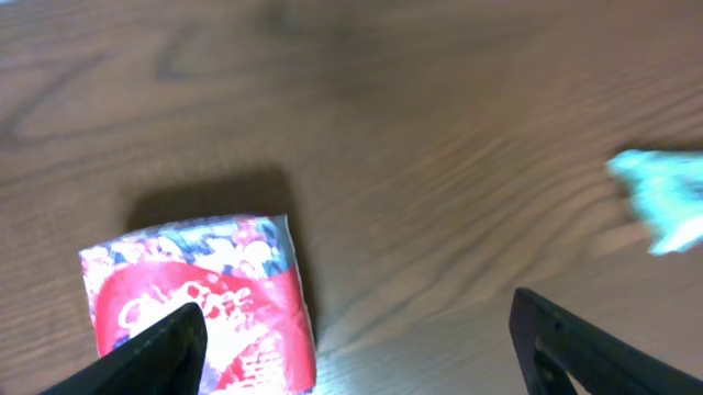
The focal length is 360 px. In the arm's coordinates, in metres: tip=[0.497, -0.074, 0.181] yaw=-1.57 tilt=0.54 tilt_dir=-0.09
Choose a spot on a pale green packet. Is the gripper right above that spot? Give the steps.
Pale green packet: pixel (660, 173)
Where the gripper would land: (336, 265)
Offset right in the picture ≈ 0.255 m
Offset up in the picture ≈ 0.073 m
Picture right, in the arm's axes = (cos(yaw), sin(yaw)) = (cos(-1.57), sin(-1.57)) = (0.001, -1.000)
Picture up, in the arm's axes = (-sin(yaw), cos(yaw)) = (1.000, 0.001)
Move = offset right × picture right + offset up × picture up = 0.255 × (0.001, -1.000) + 0.073 × (1.000, 0.001) = (0.073, -0.255) m
Target = tip + move = (0.497, -0.074) + (0.073, -0.255) = (0.570, -0.329) m
Length of the move = √(0.073² + (-0.255)²) = 0.265 m
Lined up (within 0.02 m)? 0.265 ≥ 0.02, so no
